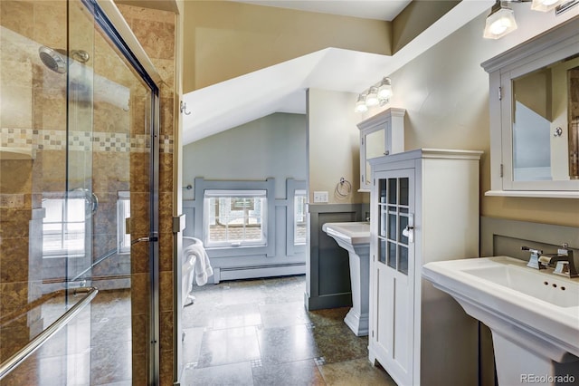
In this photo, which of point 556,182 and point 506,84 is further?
point 506,84

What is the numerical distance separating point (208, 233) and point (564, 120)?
3.46 meters

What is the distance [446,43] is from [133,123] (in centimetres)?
210

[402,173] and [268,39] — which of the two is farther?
[268,39]

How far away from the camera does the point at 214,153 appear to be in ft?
11.4

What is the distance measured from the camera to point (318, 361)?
187 centimetres

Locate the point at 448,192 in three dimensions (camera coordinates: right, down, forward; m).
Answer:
(0.89, 0.00, 1.41)

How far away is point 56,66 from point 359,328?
2714 millimetres

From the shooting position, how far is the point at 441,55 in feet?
5.87

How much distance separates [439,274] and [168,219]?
1.48 meters

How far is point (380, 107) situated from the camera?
8.20ft

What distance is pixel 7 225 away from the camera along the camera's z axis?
1263mm

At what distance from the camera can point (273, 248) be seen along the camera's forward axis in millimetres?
3629

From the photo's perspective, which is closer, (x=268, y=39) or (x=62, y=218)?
(x=62, y=218)

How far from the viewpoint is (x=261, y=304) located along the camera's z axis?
9.05 ft

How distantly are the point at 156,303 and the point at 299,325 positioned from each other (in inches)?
53.2

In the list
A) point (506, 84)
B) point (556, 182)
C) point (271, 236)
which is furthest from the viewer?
point (271, 236)

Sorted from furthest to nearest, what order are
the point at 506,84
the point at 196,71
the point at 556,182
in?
1. the point at 196,71
2. the point at 506,84
3. the point at 556,182

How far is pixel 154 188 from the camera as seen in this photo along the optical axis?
1494mm

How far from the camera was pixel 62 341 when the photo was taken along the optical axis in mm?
1343

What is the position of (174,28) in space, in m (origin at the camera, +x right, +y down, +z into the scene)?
(-0.69, -0.99, 1.52)

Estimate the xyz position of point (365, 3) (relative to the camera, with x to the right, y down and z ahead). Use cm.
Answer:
(55, -138, 183)

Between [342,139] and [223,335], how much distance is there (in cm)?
221
